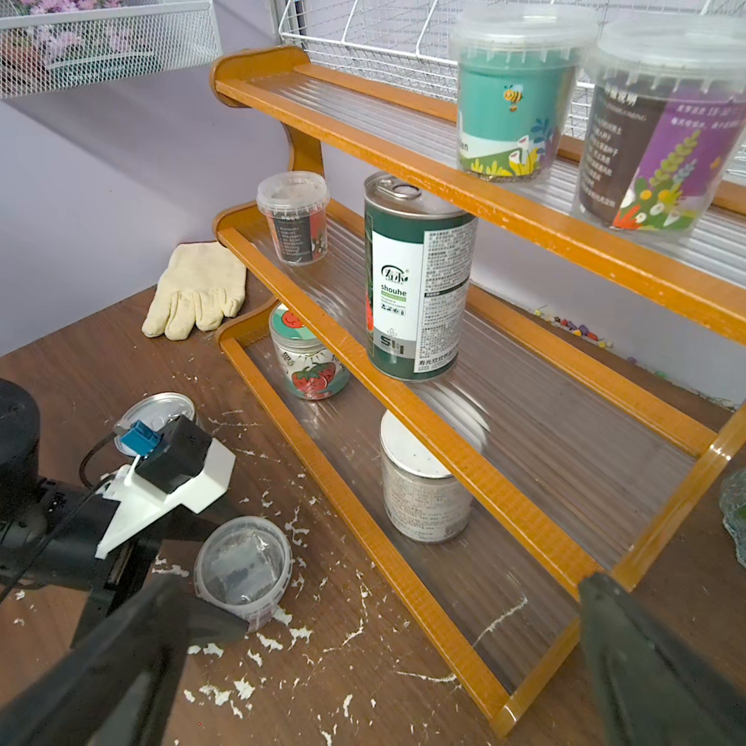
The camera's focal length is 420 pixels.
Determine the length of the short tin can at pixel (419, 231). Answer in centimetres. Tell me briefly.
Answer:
Around 12.2 centimeters, longest side.
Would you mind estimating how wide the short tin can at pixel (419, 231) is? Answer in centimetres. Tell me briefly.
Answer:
6.5 centimeters
